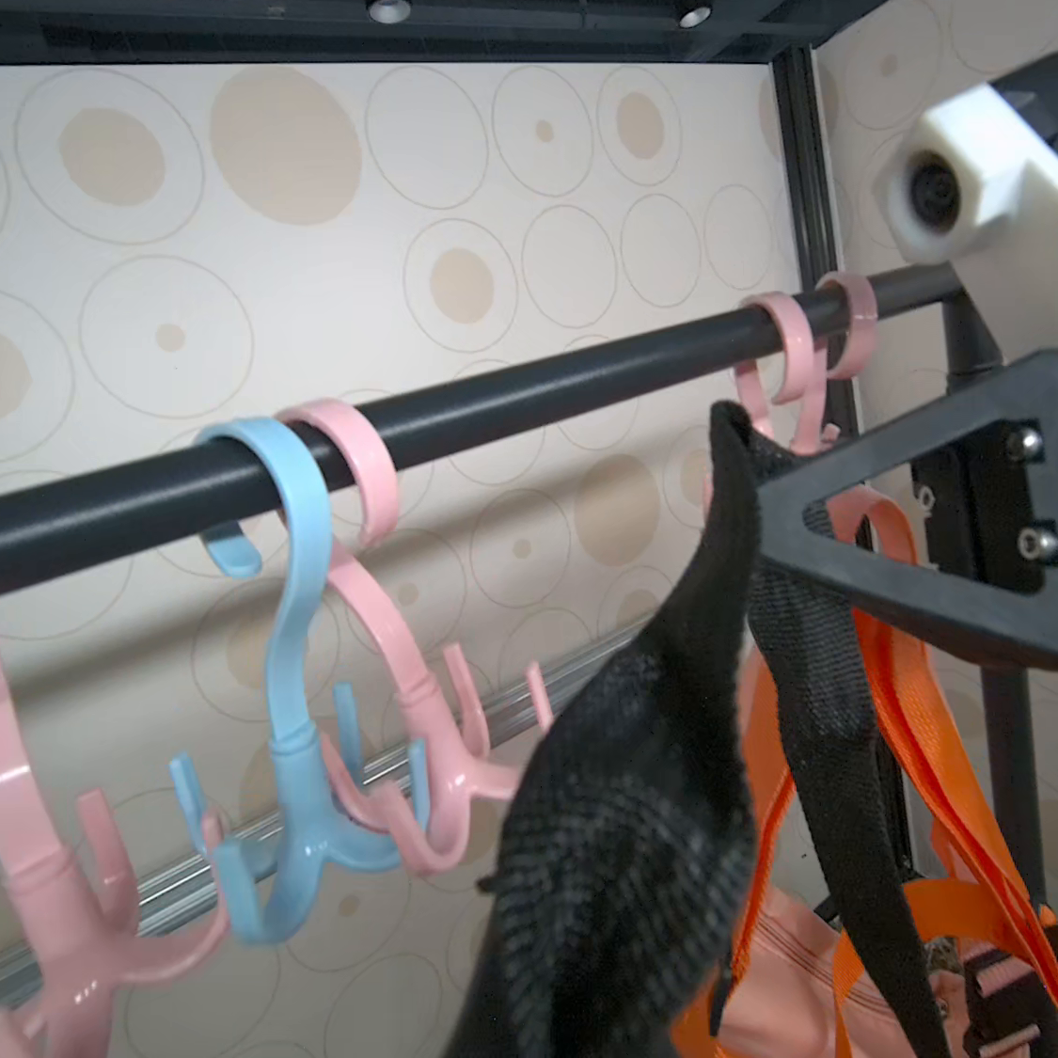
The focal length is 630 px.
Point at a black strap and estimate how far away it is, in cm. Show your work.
Pixel: (804, 632)
Endpoints: (791, 577), (890, 1007)
Size in the image = √((890 − 791)² + (1007 − 577)²) = 441 px
Actual size ≈ 10.3 cm
Depth = focal length × actual size ÷ size in the image = 630 × 10.3 ÷ 441 = 14.7 cm
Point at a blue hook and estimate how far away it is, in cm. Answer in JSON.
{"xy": [322, 836], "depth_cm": 16.1}
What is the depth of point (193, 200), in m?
0.44
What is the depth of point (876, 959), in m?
0.15
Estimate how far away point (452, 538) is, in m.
0.55
